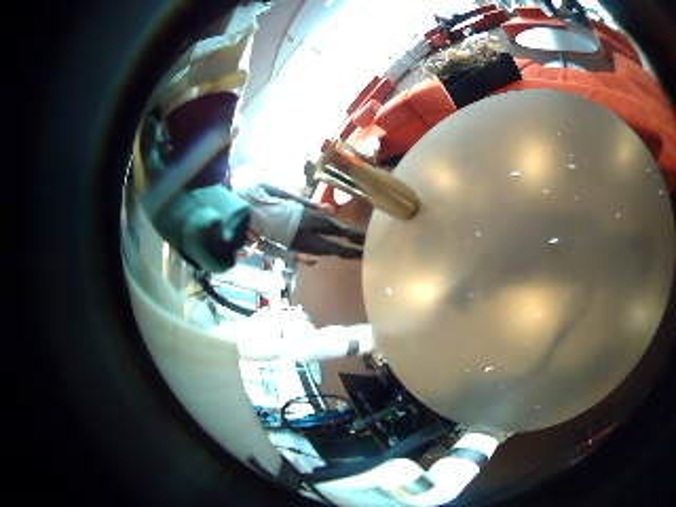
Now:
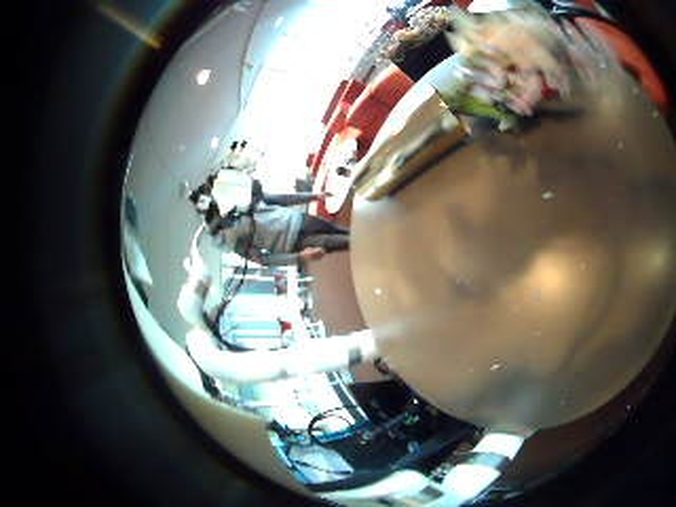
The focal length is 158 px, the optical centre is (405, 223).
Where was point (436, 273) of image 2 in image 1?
[451, 285]
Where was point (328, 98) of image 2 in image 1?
[358, 89]
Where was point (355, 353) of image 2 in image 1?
[355, 345]
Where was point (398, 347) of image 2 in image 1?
[397, 345]
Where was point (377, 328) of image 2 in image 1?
[378, 324]
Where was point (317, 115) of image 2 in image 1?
[344, 103]
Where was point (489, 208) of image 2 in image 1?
[507, 242]
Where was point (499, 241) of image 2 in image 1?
[510, 270]
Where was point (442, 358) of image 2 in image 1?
[441, 358]
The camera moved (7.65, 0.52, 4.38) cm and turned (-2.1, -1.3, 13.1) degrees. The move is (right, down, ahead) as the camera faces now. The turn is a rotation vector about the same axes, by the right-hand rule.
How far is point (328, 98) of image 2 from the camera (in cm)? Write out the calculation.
Match in image 1: (358, 89)
Lens distortion: too large to triangulate
Depth by eye ~ 331.5 cm
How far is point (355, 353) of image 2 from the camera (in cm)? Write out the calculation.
Match in image 1: (355, 345)
Lens distortion: too large to triangulate
Depth by eye ~ 34.7 cm
